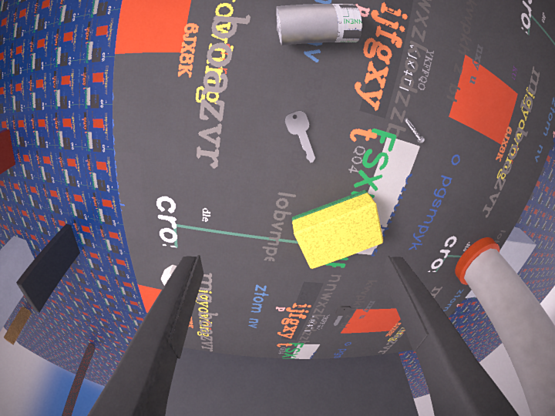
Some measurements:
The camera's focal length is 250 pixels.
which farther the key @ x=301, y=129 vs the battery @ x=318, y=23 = The key.
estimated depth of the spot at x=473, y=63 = 17.4 centimetres.
